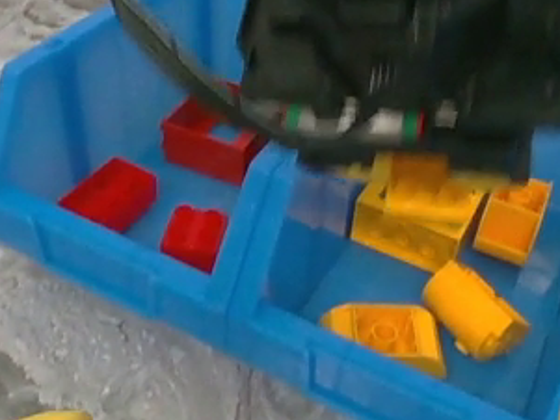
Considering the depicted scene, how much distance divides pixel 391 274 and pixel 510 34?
242 mm

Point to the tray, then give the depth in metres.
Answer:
[168,285], 0.338 metres

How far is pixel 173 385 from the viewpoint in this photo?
0.37m

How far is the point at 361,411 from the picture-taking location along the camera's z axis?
32.7 centimetres

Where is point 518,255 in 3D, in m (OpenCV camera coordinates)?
(0.137, 0.026, 0.412)

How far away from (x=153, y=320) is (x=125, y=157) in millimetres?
119

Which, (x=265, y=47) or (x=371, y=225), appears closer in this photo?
(x=265, y=47)

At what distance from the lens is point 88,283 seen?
373 mm

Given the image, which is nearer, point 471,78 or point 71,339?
point 471,78

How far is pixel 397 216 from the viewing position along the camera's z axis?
0.41m

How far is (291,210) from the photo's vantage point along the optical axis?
0.33 m

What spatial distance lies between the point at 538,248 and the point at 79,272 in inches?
10.62

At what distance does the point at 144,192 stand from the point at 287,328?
0.15 metres

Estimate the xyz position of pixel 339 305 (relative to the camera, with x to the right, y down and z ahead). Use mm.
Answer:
(33, 52, 402)

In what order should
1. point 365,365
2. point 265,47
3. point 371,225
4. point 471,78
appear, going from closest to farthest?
point 471,78 < point 265,47 < point 365,365 < point 371,225

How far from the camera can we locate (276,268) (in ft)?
1.14

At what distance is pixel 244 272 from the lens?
0.32 meters

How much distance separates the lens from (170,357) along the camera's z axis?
1.238ft
